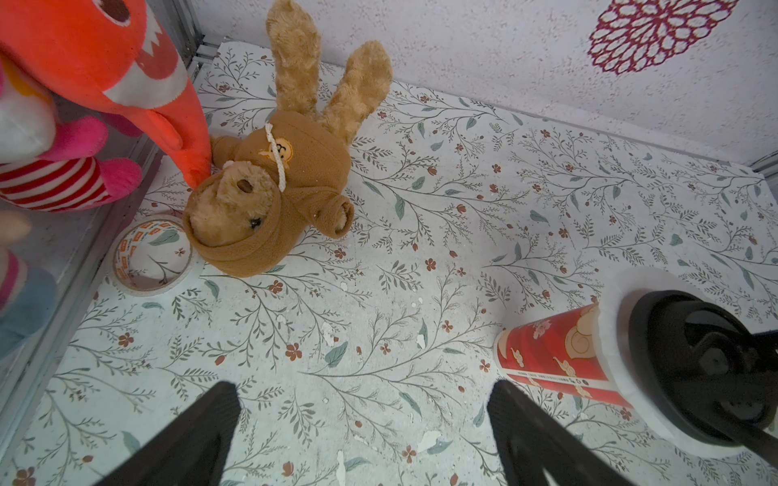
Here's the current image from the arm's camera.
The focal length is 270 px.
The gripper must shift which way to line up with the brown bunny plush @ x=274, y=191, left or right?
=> Hmm, left.
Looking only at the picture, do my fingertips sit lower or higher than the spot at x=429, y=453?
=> In the picture, the fingertips appear higher than the spot at x=429, y=453.
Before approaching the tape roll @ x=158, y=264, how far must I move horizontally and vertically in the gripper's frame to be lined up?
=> Shift 25.1 cm to the left and 8.1 cm down.
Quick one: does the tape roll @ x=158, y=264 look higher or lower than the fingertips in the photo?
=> In the photo, the tape roll @ x=158, y=264 appears higher than the fingertips.
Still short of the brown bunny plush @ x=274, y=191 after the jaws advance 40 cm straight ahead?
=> Nope
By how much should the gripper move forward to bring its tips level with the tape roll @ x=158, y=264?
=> Around 21.4 cm to go.
